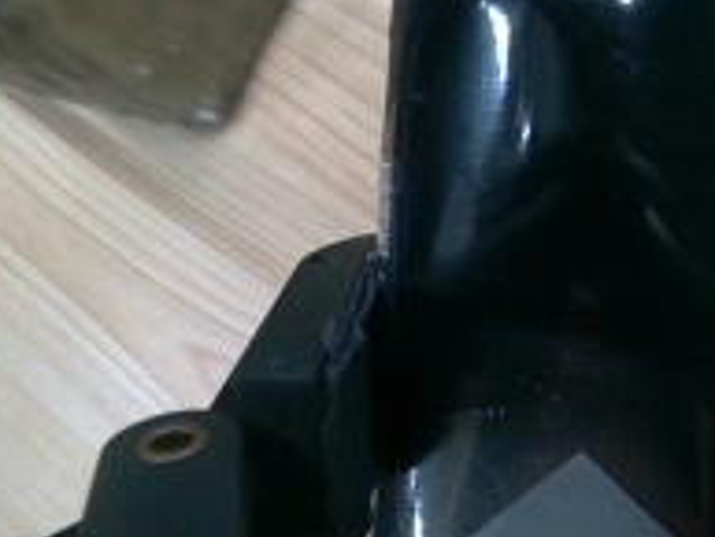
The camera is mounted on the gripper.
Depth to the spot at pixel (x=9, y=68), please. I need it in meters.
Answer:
Around 0.241 metres.
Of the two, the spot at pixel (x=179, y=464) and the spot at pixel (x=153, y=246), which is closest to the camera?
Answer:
I'd say the spot at pixel (x=179, y=464).
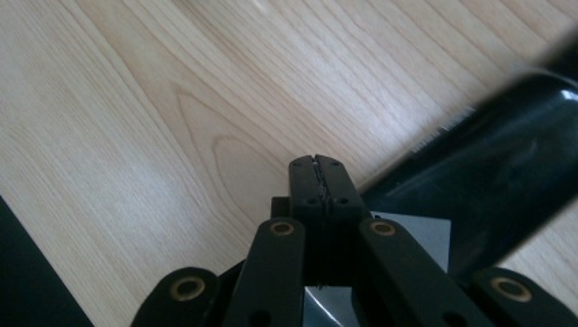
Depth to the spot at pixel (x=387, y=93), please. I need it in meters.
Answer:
Around 0.120 metres.
